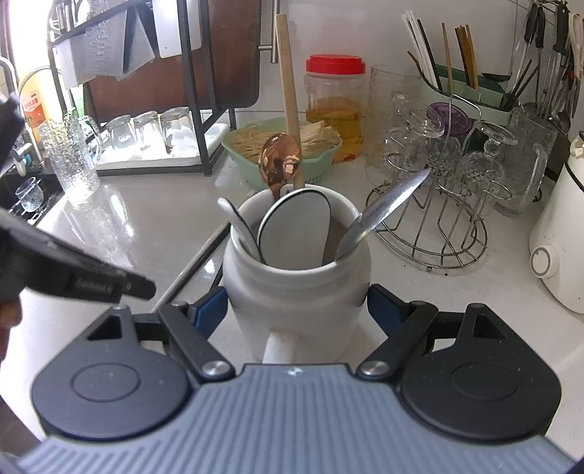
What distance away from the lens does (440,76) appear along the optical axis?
354 millimetres

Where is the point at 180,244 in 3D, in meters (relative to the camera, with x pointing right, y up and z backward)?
(-0.136, -0.024, -0.297)

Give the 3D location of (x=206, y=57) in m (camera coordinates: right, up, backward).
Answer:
(-0.139, 0.259, -0.344)

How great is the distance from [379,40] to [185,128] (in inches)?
14.40

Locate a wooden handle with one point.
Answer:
(288, 90)

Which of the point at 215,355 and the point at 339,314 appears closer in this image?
the point at 215,355

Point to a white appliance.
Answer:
(558,236)

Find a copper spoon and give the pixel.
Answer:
[279,160]

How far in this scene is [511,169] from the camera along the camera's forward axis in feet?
0.836

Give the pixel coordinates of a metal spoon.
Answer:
(390, 204)

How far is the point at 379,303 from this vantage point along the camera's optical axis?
0.113 metres

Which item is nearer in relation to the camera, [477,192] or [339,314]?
[339,314]

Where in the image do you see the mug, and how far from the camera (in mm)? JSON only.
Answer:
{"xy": [296, 291], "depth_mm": 104}

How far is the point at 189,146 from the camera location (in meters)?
0.441

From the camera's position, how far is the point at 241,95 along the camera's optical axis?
0.396 meters

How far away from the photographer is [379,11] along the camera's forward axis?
1.085ft

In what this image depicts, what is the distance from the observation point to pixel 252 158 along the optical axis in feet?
1.131

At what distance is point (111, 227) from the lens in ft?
1.049

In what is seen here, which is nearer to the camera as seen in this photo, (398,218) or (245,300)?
(245,300)

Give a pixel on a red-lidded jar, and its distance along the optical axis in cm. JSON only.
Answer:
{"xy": [335, 106], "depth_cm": 38.2}

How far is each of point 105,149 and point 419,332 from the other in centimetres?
58.9

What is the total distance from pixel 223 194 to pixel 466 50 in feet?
1.404

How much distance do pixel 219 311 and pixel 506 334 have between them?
0.383 feet
